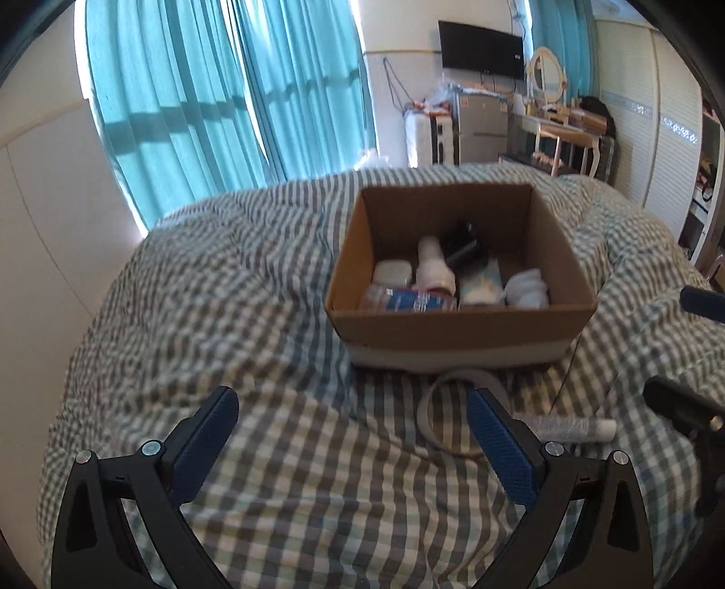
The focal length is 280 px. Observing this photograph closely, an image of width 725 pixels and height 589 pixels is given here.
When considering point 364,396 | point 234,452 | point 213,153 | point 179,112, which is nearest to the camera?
point 234,452

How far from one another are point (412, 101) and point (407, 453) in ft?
7.545

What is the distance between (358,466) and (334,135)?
2.363 metres

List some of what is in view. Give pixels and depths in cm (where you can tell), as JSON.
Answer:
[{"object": "white cap", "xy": [606, 430]}, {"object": "wardrobe", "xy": [653, 118]}, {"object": "pale ring", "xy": [437, 424]}, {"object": "white bottle", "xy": [433, 267], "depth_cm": 29.1}, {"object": "blue-labelled bottle", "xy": [410, 300], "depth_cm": 25.0}, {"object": "open cardboard box", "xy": [458, 326], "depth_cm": 18.8}]

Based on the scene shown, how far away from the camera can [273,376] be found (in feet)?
0.766

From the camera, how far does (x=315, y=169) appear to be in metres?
2.161

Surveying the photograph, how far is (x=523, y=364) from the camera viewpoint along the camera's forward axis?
0.226 meters

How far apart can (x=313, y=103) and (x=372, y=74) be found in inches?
20.77

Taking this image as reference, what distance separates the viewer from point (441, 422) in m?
0.230

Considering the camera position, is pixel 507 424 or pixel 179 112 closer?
pixel 507 424

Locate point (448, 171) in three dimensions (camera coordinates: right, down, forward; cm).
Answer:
(21.6, -31.1, 54.0)

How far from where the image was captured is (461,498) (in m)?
0.169

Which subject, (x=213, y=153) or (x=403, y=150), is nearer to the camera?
(x=213, y=153)

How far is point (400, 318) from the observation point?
0.625 ft

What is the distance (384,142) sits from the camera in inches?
76.35

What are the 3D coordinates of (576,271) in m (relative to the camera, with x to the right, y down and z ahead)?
(0.197, -0.035, 0.185)

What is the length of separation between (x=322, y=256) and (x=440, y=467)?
0.309 meters

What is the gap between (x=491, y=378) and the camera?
224 mm
